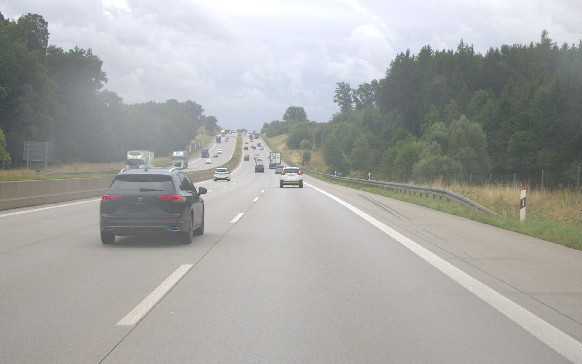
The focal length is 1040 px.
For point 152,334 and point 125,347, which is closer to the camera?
point 125,347

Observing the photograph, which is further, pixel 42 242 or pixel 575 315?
pixel 42 242

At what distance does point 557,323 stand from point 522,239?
1187 cm

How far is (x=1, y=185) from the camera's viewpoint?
35289 mm

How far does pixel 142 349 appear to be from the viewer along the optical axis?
340 inches

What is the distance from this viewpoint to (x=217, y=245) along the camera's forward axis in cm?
1970

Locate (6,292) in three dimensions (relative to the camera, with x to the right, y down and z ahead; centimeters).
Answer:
(-337, 135, 1239)

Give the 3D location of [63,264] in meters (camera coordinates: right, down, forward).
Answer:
(-3.47, 1.32, 15.98)

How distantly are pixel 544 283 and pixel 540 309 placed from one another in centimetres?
257

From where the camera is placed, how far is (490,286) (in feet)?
44.1

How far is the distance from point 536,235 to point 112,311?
560 inches

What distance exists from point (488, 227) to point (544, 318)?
51.0 ft

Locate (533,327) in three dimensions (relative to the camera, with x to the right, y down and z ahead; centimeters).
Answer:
(235, 142, 999)

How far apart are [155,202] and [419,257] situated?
14.8 ft

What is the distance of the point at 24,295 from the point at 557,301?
20.3 ft

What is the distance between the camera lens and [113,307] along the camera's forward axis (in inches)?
442

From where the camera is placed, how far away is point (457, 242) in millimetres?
21071

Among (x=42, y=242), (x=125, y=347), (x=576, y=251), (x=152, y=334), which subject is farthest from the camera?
(x=42, y=242)

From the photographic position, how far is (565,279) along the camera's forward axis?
14.3m

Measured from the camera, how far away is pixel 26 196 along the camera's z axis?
125 ft

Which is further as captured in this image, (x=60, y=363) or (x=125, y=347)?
(x=125, y=347)

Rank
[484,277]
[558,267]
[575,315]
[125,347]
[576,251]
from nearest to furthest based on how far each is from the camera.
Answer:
[125,347] → [575,315] → [484,277] → [558,267] → [576,251]

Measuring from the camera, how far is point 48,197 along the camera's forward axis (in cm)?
4156
